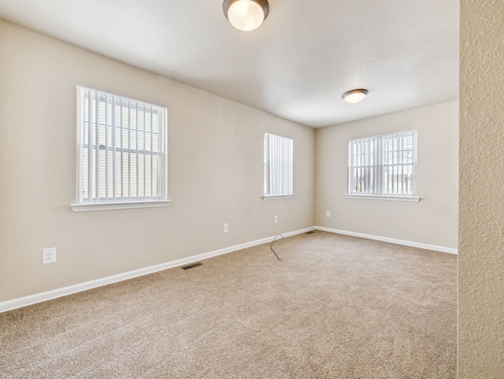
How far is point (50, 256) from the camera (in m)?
2.055
